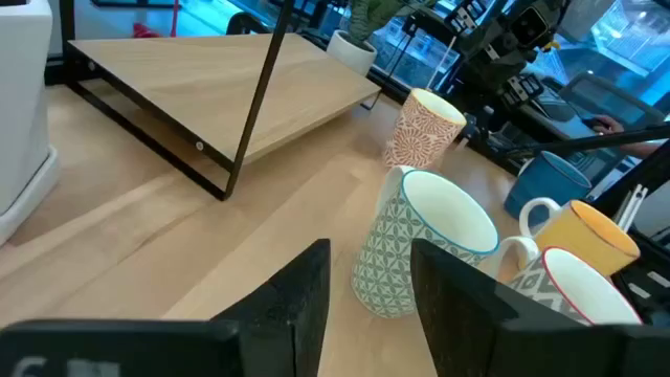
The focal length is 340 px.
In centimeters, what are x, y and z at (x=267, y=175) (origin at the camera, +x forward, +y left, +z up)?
(36.1, 7.5, 1.7)

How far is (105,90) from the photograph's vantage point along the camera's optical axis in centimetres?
34.0

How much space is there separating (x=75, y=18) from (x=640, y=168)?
88.2 centimetres

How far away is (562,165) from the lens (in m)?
0.531

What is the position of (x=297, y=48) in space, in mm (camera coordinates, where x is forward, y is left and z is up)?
(577, 69, 244)

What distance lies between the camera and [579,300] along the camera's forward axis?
0.882ft

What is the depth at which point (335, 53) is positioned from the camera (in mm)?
646

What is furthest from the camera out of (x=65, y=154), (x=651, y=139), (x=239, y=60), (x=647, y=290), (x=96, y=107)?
(x=647, y=290)

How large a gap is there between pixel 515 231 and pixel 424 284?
19.54 inches

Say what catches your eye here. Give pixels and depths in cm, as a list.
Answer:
- teal-patterned white mug [392, 253]: 24.7 cm

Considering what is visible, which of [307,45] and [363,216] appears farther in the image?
[307,45]

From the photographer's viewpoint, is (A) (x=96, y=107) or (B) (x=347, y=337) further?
(A) (x=96, y=107)

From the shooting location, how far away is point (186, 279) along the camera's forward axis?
0.236 meters

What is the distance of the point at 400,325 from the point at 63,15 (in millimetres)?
399

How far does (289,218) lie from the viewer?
327 millimetres

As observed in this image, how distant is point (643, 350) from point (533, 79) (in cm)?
58.2

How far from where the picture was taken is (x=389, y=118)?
64.7 cm

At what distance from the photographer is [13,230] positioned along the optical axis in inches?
7.98
